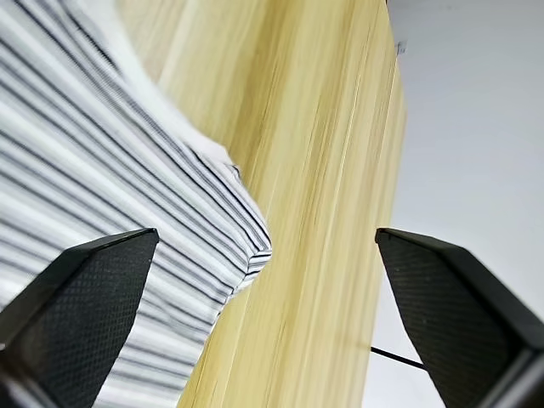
Measured from the camera, the spot at pixel 257,350 is 0.30 metres away.
Measured from the camera, the striped cloth at 86,171 is 0.15 metres away.
Measured from the camera, the spot at pixel 196,209 is 0.22 metres away.
Measured from the camera, the spot at pixel 229,350 is 0.26 metres away.
